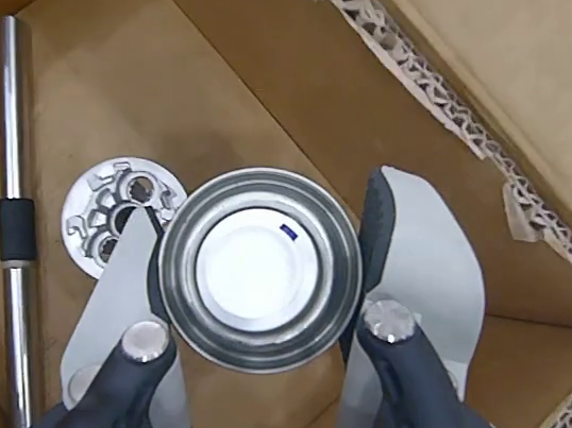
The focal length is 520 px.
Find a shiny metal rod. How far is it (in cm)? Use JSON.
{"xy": [15, 223], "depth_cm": 26.4}
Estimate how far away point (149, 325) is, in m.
0.093
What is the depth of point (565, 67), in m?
0.144
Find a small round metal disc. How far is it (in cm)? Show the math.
Pixel: (106, 204)
Edges: (64, 246), (164, 167)
Span in pixels = sqrt((164 - 64)^2 + (246 - 167)^2) = 127 px
Physical span ≈ 5.6 cm
Depth = focal length * physical span / span in pixels = 520 * 5.6 / 127 = 22.9 cm
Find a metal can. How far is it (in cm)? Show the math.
Pixel: (256, 287)
Edges: (259, 168), (259, 372)
Span in pixels = 372 - 168 = 204 px
Physical span ≈ 4.1 cm
Depth = focal length * physical span / span in pixels = 520 * 4.1 / 204 = 10.5 cm
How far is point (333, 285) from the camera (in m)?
0.106
